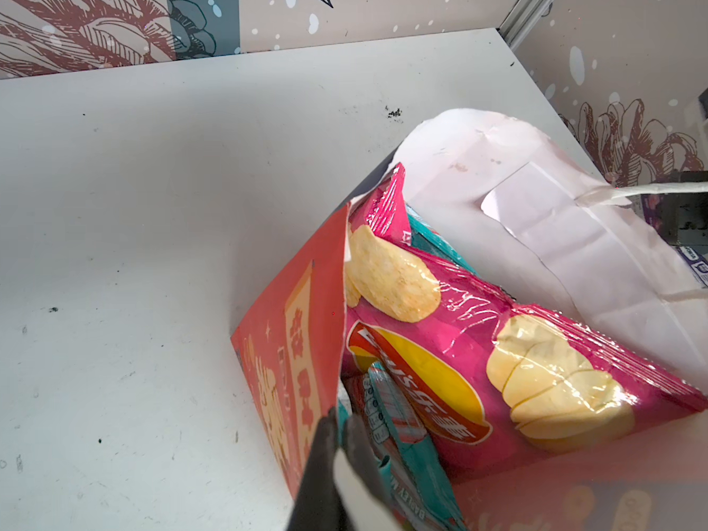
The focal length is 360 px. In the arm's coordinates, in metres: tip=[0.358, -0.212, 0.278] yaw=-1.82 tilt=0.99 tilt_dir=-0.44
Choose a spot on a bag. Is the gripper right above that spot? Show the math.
Bag: pixel (608, 260)
Spot straight below the gripper: (252, 438)
Error right in the picture ≈ 0.173 m
Error up in the picture ≈ 0.081 m
Picture right, in the arm's axes = (cos(yaw), sin(yaw)) = (cos(-1.82), sin(-1.82)) = (-0.247, -0.969)
Picture up, in the arm's axes = (-sin(yaw), cos(yaw)) = (0.969, -0.247)
Move = error right × picture right + error up × picture up = 0.173 × (-0.247, -0.969) + 0.081 × (0.969, -0.247) = (0.036, -0.188) m
New position = tip + move = (0.358, -0.212) + (0.036, -0.188) = (0.394, -0.400) m
Distance to move = √(0.036² + (-0.188)²) = 0.191 m
Lined up (within 0.02 m)? 0.191 ≥ 0.02, so no
